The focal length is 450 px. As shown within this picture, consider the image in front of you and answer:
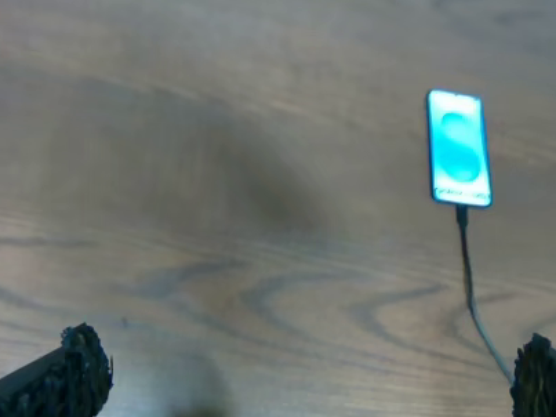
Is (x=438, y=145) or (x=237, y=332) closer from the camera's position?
(x=237, y=332)

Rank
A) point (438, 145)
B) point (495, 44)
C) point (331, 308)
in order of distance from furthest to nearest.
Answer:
point (495, 44), point (438, 145), point (331, 308)

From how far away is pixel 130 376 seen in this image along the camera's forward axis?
1.315 feet

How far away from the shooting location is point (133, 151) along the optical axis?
48.2 centimetres

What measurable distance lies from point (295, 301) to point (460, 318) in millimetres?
179

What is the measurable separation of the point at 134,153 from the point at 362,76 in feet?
0.973

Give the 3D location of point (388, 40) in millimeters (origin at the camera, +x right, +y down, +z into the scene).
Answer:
(152, -231, 606)

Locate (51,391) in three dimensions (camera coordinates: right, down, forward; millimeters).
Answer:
(-41, 34, 85)

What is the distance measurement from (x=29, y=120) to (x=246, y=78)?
0.236m

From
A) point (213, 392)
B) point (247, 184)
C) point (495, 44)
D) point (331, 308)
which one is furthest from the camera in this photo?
point (495, 44)

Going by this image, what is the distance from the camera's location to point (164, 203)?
18.29 inches

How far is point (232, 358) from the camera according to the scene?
1.372ft

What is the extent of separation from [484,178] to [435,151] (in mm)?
70

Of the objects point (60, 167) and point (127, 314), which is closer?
point (127, 314)

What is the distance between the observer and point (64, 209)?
1.465ft

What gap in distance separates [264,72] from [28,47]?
10.28 inches

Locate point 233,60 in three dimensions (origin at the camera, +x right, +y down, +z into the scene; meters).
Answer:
(-0.053, -0.180, 0.550)

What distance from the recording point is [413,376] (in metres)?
0.435

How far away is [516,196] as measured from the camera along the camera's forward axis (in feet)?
1.762

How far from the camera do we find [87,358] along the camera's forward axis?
0.327 ft

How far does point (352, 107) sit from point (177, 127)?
0.694ft

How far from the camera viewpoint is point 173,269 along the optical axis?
1.444ft

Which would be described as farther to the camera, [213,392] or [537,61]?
[537,61]
